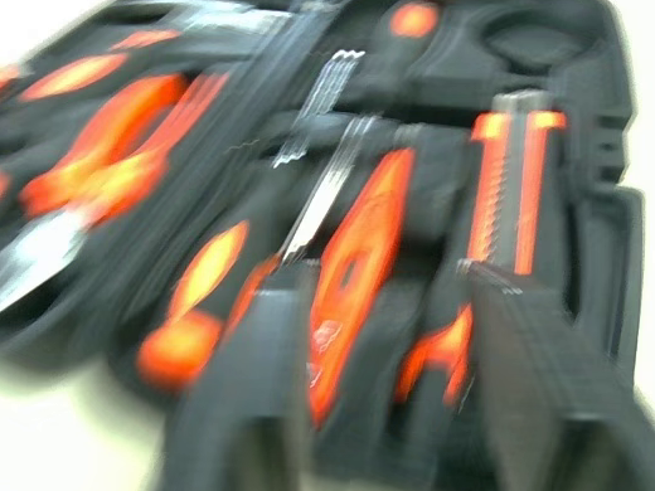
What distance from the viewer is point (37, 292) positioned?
16.5 centimetres

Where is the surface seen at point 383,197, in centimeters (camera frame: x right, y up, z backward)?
(1.9, 1.6, -16.7)

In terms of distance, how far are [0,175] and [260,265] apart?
12.3 cm

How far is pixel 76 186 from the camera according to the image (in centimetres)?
19.3

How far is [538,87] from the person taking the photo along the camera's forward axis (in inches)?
8.00

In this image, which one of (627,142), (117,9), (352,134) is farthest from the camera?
(117,9)

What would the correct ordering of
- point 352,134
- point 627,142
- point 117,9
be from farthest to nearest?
1. point 117,9
2. point 352,134
3. point 627,142

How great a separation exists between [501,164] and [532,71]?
0.069 metres

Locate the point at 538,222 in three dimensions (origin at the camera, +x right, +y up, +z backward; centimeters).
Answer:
(6.5, 0.7, -15.1)

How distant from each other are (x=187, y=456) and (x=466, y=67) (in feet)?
0.610

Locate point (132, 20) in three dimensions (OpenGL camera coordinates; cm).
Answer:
(-11.0, 12.7, -28.6)

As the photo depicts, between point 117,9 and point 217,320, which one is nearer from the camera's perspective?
point 217,320

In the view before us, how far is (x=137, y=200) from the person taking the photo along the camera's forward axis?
17.8cm

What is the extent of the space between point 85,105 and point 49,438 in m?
0.149

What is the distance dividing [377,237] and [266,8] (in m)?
0.181

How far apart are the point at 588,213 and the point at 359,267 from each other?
0.072 meters

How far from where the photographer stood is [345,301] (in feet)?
0.465

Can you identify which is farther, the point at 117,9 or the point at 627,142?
the point at 117,9

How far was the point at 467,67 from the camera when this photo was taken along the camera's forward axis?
0.686 feet

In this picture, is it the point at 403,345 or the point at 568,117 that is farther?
the point at 568,117

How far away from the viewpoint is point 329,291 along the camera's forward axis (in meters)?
0.145

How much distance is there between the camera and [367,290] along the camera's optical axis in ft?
0.472

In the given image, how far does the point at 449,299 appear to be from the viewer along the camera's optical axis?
14.2 cm
